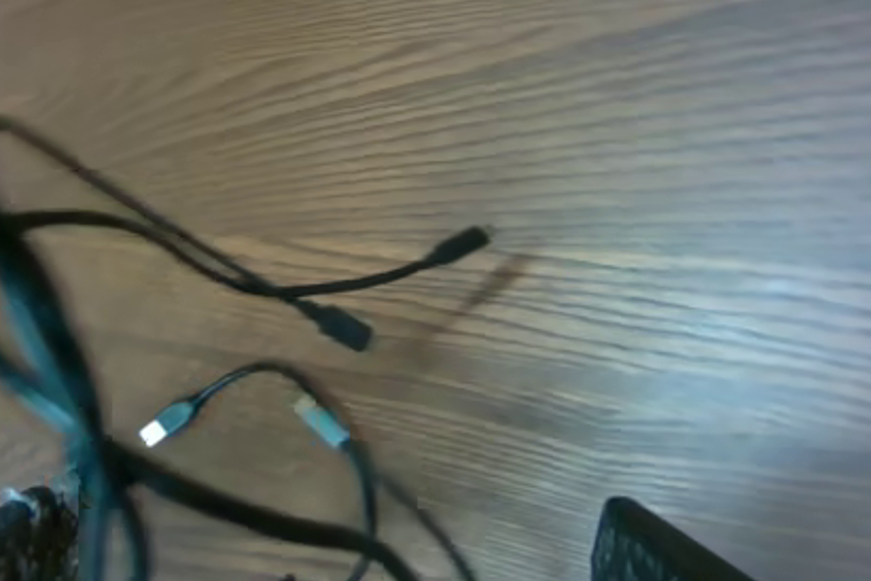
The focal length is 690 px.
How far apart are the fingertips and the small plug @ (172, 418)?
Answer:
37.0 centimetres
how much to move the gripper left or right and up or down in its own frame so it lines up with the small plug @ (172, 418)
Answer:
left by 11.2 centimetres and down by 19.6 centimetres
